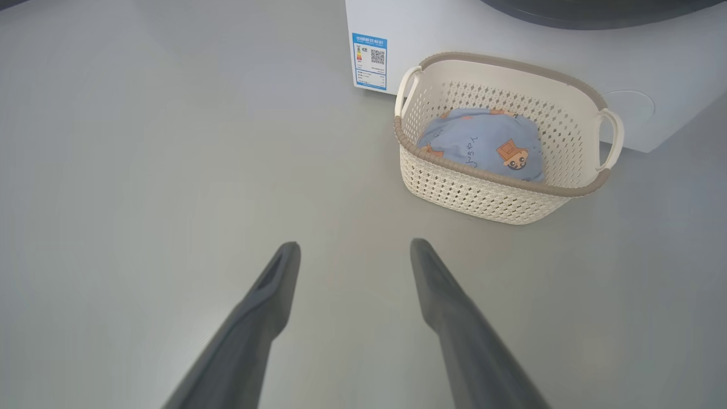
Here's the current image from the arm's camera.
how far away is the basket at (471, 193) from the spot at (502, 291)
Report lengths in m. roughly 0.150 m
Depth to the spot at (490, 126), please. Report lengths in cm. 44.1 cm or so.
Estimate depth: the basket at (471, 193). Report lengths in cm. The depth is 38.7 cm.
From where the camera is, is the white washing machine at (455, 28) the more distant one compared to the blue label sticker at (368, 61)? no
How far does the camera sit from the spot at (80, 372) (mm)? Roughly 374 mm from the viewpoint.
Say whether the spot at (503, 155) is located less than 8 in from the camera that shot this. no
